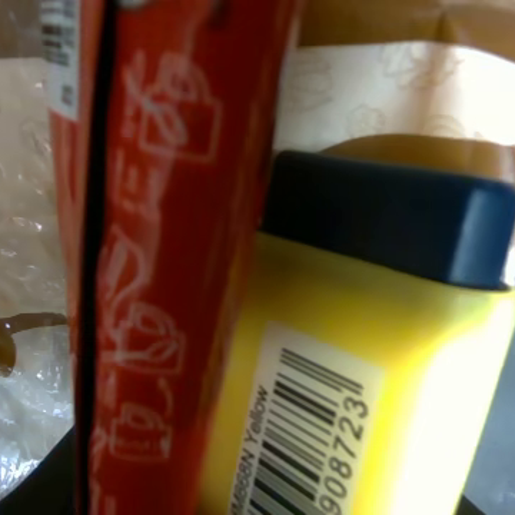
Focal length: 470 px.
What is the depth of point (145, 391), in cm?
5.2
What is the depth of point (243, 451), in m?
0.060
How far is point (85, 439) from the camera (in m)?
0.057
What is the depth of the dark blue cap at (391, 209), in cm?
5.2
